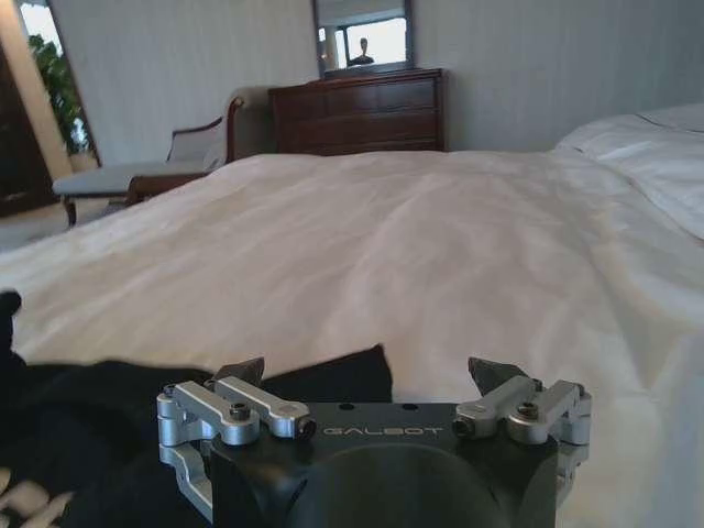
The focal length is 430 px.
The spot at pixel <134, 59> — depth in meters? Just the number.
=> 3.62
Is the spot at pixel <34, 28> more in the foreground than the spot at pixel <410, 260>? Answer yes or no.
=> no
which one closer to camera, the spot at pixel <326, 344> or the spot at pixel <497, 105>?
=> spot at pixel <326, 344>
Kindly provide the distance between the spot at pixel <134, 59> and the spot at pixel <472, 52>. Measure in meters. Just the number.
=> 2.76
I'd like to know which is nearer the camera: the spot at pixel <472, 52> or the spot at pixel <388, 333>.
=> spot at pixel <388, 333>
